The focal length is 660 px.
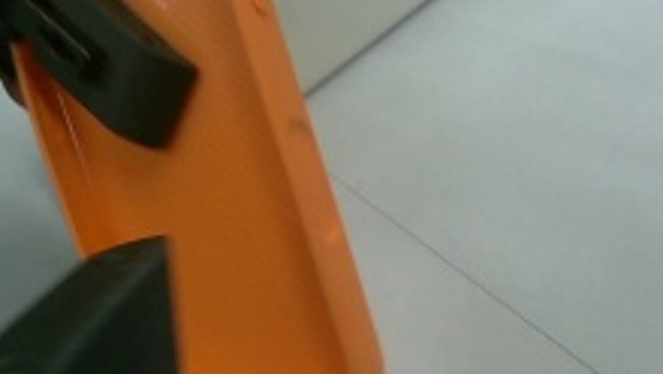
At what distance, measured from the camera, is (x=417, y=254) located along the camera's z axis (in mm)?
270

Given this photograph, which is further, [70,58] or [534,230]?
[534,230]

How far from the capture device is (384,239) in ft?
0.923

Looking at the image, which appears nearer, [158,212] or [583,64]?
[158,212]

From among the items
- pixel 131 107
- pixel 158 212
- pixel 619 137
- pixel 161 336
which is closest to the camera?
pixel 161 336

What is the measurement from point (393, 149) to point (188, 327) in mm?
164

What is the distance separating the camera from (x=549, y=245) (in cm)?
25.1

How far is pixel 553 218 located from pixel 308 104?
151mm

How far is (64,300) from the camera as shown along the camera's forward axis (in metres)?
0.076

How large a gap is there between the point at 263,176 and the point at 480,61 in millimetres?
212

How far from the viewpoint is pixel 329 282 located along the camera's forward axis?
133mm

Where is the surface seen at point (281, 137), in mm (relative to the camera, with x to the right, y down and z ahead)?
(-9, -9, 130)

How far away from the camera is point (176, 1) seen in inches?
6.15

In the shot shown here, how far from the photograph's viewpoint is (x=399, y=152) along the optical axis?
0.312 metres

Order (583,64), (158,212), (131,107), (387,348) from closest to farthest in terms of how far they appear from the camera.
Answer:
(131,107), (158,212), (387,348), (583,64)

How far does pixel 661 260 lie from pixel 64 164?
202 mm

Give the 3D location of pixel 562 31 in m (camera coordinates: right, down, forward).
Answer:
(0.117, -0.078, 0.330)

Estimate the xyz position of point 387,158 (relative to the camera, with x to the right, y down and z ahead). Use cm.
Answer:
(2.7, -1.3, 31.2)

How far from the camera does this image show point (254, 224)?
0.157m

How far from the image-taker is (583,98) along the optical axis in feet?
0.973

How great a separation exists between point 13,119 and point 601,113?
1.202 ft

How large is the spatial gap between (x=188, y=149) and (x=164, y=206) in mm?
19

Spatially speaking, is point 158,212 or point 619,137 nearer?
point 158,212
